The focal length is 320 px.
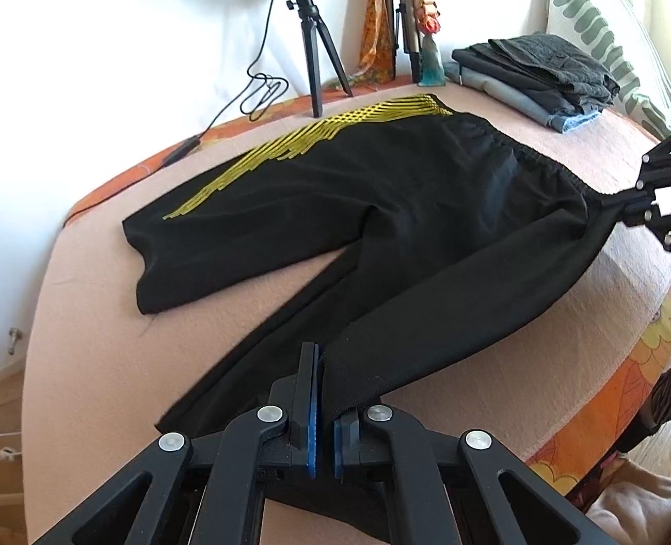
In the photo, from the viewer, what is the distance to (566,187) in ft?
0.880

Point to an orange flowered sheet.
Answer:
(640, 365)

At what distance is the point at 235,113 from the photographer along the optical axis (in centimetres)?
49.9

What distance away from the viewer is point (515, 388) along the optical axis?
0.170 m

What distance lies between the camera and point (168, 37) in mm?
349

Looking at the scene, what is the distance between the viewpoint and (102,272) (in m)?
0.295

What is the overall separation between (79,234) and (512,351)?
0.549 meters

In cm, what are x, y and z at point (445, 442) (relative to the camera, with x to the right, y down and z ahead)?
(2.9, 4.5, 7.1)

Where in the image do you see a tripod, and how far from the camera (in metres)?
(314, 65), 0.404 metres

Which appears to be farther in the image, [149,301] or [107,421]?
[149,301]

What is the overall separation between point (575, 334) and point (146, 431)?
12.85 inches

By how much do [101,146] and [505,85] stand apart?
72.1 centimetres

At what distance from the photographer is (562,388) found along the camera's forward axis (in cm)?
16.3

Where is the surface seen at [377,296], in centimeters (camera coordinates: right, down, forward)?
(2.9, 1.7, 21.7)

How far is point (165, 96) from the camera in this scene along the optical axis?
1.374 feet

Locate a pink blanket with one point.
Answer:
(88, 318)

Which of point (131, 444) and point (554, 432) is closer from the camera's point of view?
point (554, 432)

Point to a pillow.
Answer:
(588, 19)

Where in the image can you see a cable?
(186,147)

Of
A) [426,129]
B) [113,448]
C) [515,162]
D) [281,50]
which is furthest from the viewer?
[281,50]

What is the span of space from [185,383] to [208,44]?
50.5 cm

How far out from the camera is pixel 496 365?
0.183 m
